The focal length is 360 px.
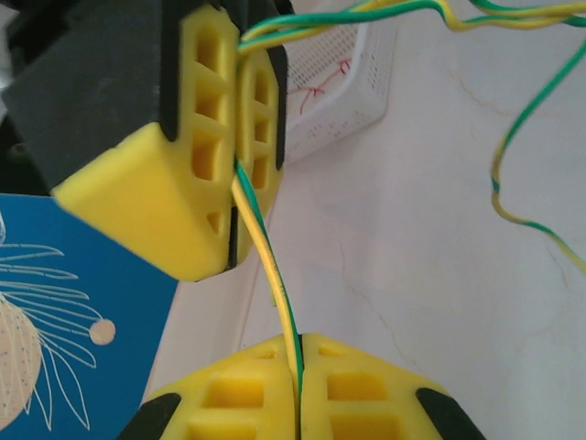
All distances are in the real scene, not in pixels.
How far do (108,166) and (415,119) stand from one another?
466mm

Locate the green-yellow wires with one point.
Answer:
[271,275]

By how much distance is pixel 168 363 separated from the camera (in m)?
0.58

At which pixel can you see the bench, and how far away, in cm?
(413, 275), 38.7 cm

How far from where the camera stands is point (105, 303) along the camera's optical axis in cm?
54.0

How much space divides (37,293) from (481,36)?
0.67 m

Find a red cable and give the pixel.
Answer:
(313, 91)

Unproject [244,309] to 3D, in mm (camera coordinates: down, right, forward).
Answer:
(167, -91, 670)

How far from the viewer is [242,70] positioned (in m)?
0.09

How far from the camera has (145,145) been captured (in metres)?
0.07

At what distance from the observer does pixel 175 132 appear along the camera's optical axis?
0.07m

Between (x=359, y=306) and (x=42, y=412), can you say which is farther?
(x=42, y=412)

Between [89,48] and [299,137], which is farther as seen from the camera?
[299,137]

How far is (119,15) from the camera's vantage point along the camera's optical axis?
0.234 feet

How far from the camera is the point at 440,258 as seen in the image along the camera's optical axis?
1.206ft

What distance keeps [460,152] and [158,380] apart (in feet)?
1.77

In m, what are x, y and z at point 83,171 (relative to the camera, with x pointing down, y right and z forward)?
(-0.010, -0.044, 0.075)

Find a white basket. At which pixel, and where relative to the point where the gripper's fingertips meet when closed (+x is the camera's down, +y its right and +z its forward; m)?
(362, 73), offset (-0.223, 0.087, 0.370)

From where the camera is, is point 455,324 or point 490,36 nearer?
point 455,324

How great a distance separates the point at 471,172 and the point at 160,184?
374 millimetres

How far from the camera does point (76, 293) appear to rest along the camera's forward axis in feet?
1.71
